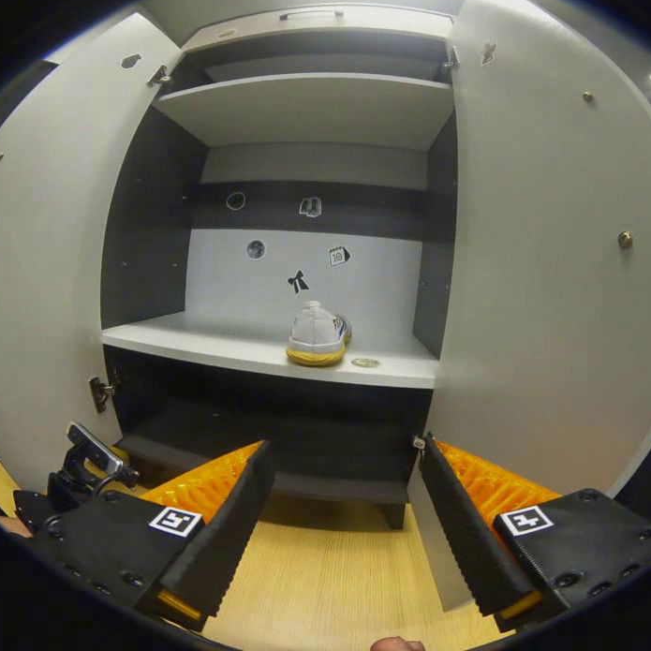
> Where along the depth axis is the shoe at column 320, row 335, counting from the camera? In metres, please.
0.322 m
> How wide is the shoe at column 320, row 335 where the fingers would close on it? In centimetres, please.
6.4 cm
